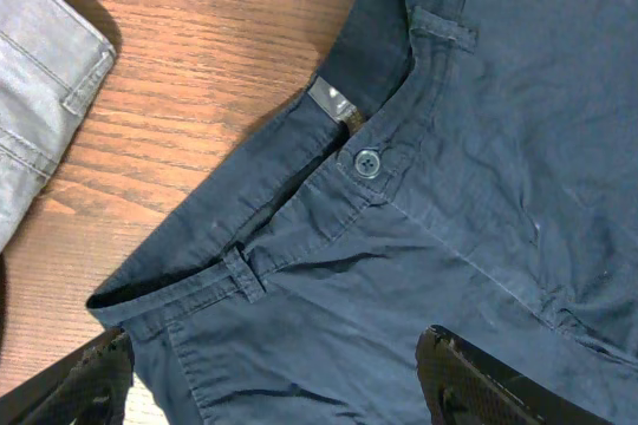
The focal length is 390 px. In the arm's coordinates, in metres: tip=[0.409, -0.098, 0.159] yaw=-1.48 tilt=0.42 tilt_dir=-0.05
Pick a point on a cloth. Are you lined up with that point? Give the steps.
Cloth: at (455, 218)
Where the gripper would land: (259, 254)
Gap right in the picture ≈ 0.133 m
Gap up in the picture ≈ 0.024 m
Picture right, in the arm's axes = (cos(yaw), sin(yaw)) = (cos(-1.48), sin(-1.48)) = (0.091, -0.996)
Picture up, in the arm's axes = (-sin(yaw), cos(yaw)) = (0.996, 0.091)
Move = gap right × picture right + gap up × picture up = 0.133 × (0.091, -0.996) + 0.024 × (0.996, 0.091) = (0.036, -0.130) m
Goal = tip + move = (0.409, -0.098) + (0.036, -0.130) = (0.445, -0.228) m
Length of the move = √(0.036² + (-0.130)²) = 0.135 m
Lined up (within 0.02 m)? 0.135 ≥ 0.02, so no
